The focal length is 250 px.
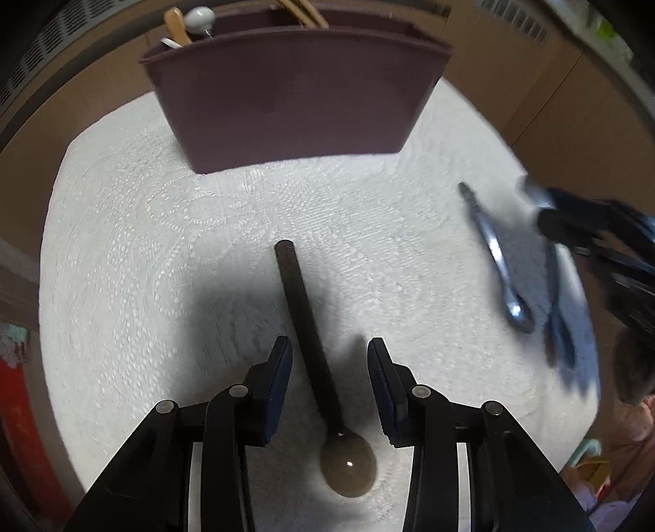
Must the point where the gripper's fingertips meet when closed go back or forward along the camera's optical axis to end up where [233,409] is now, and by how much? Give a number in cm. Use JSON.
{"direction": "back", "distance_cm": 6.4}

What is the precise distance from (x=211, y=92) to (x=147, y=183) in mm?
104

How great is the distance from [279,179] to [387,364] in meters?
0.139

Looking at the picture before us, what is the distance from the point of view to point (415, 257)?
0.523ft

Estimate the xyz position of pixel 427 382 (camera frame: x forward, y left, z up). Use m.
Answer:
(0.135, -0.060, -0.064)

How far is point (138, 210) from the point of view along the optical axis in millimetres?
148

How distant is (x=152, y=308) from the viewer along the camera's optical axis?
0.425ft

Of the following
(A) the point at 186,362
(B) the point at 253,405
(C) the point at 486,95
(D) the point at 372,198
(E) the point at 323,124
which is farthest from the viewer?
(C) the point at 486,95

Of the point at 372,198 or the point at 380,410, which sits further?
the point at 372,198

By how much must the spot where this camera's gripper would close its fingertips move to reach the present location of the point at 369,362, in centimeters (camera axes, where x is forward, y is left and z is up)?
(-1.9, -2.0, -0.5)

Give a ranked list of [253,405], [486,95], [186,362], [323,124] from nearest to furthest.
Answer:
[253,405]
[186,362]
[323,124]
[486,95]

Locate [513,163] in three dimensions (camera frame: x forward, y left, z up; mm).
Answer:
(215, -218, 134)

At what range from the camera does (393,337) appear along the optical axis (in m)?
0.142

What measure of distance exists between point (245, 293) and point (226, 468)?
105mm

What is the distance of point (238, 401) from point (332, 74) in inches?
6.31

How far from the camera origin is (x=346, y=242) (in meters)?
0.157

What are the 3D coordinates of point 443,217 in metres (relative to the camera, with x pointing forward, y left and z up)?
(0.173, -0.087, 0.044)

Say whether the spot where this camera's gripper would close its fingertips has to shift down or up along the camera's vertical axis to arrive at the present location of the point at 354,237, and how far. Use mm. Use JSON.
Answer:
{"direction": "up", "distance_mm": 60}

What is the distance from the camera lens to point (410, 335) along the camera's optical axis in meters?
0.143

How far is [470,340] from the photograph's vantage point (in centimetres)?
14.6

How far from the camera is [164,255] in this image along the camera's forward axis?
0.462 ft

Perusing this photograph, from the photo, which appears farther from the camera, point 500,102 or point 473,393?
point 500,102

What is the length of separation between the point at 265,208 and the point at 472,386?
0.182m

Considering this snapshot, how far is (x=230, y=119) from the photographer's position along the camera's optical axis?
123mm

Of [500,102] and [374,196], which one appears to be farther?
[500,102]

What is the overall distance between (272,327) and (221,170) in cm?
12.1

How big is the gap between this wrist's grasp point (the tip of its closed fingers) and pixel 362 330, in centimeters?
2.3
